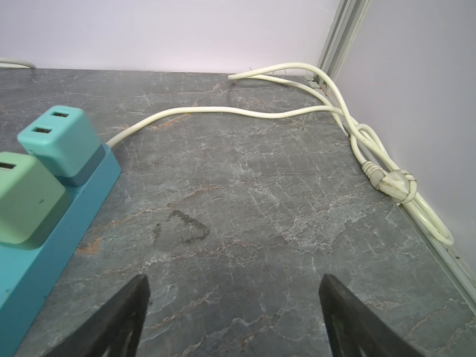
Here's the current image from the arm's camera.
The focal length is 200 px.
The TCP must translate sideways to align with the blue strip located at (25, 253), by 0.132 m left.
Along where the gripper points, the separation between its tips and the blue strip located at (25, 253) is 0.033 m.
